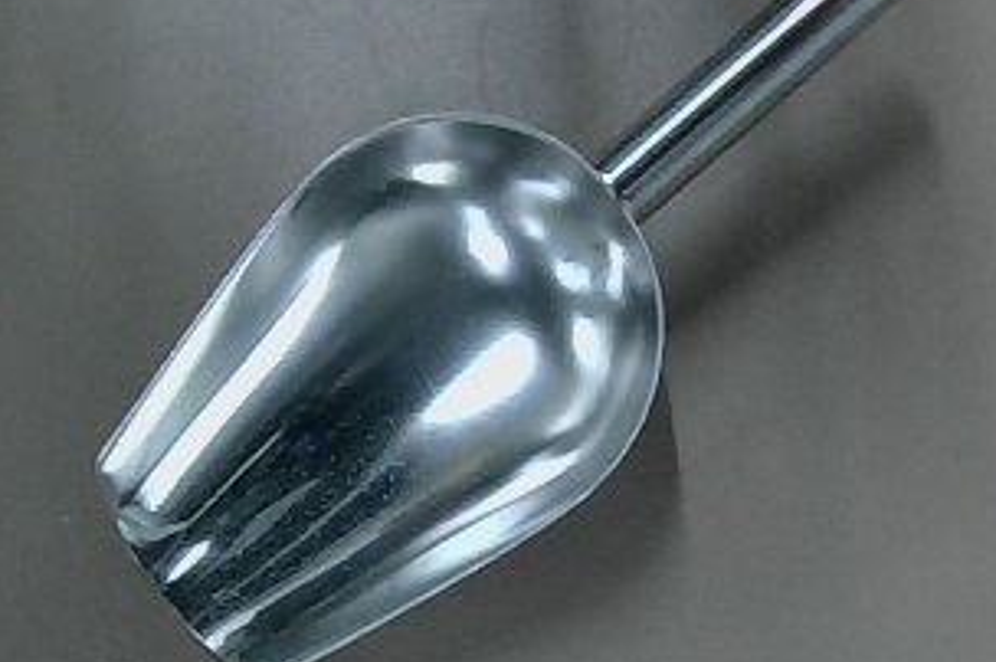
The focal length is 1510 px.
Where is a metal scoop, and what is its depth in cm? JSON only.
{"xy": [421, 368], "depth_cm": 34.9}
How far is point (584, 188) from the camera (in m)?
0.33
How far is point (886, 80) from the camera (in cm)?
38.1
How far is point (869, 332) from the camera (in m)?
0.38
